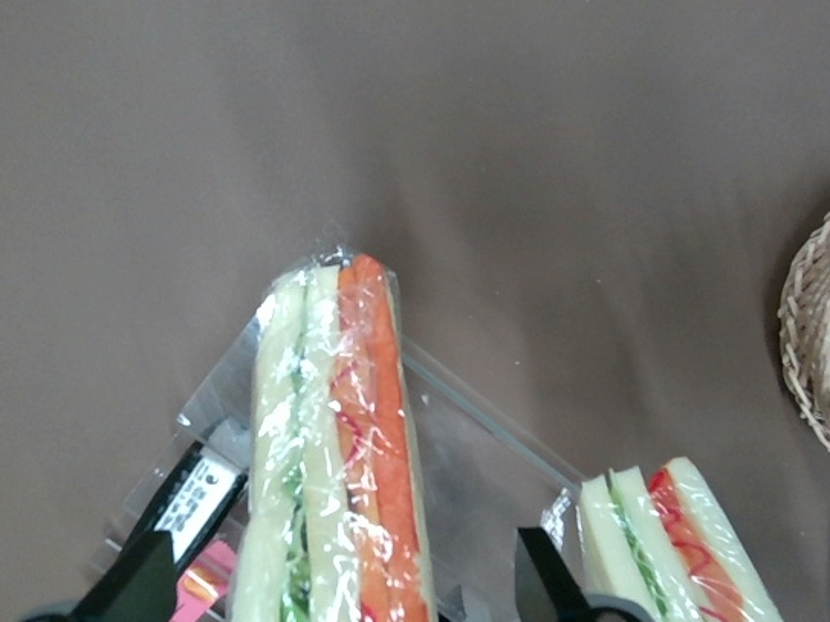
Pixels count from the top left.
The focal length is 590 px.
### Is the chunkier wrapped sandwich at <687, 532> leftwards compared to the claw?
No.

### Along the approach axis only, how far from the fingertips to the chunkier wrapped sandwich at <687, 532>?
2.6 inches.

